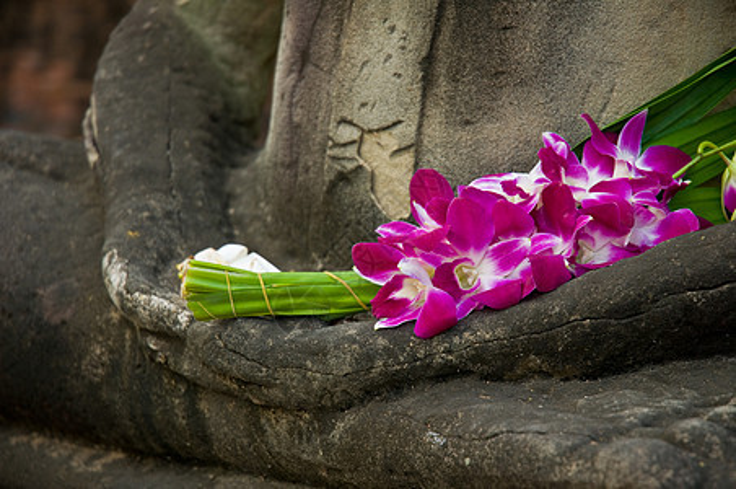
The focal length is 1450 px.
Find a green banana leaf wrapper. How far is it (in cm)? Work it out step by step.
Position in the image: (271, 292)
Edges: (181, 289), (373, 295)
Size in pixels = √((373 - 181)² + (295 - 289)²) = 192 px
True size ≈ 13.1 cm
Distance = focal length × true size / size in pixels = 1450 × 13.1 / 192 = 98.9 cm
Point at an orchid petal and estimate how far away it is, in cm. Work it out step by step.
Position in the image: (469, 225)
Edges: (460, 198), (477, 253)
Size in pixels = √((477 - 460)² + (253 - 198)²) = 58 px
True size ≈ 3.6 cm
Distance = focal length × true size / size in pixels = 1450 × 3.6 / 58 = 90.0 cm
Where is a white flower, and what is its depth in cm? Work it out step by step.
Position in the image: (236, 258)
Edges: (197, 253), (279, 271)
Size in pixels = √((279 - 197)² + (271 - 253)²) = 84 px
True size ≈ 6.0 cm
Distance = focal length × true size / size in pixels = 1450 × 6.0 / 84 = 103.6 cm
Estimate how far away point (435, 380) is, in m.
0.92
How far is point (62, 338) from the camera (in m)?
1.17
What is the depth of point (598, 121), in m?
0.99
